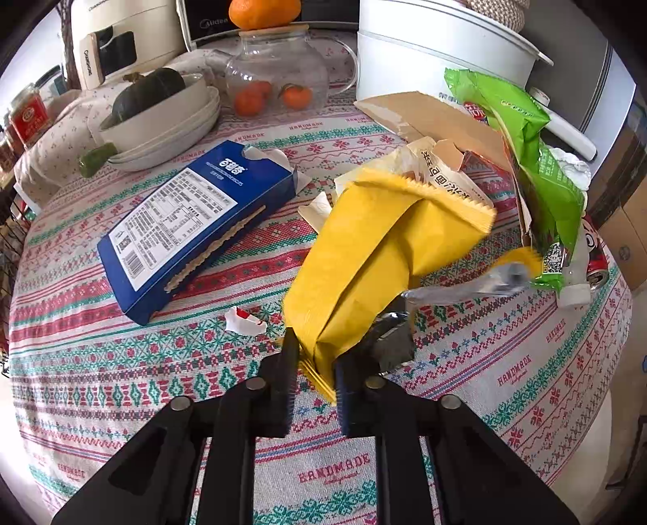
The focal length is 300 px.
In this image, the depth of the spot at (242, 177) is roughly 18.0 centimeters.
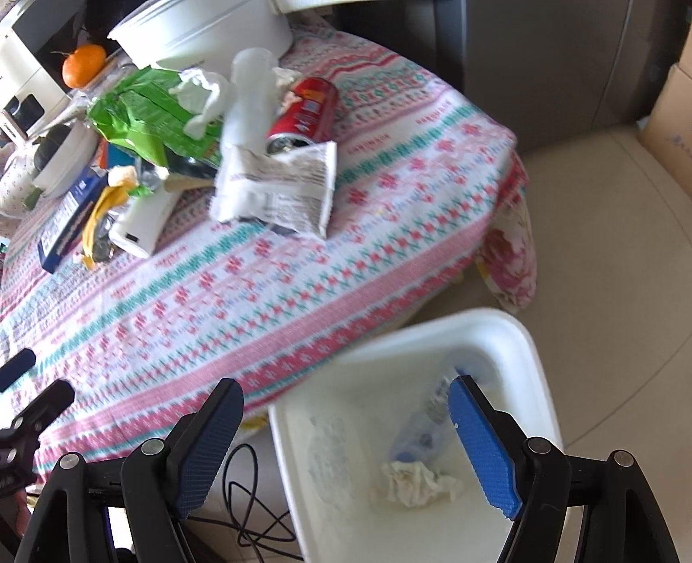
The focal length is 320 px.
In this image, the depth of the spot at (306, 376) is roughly 25.4 centimeters.
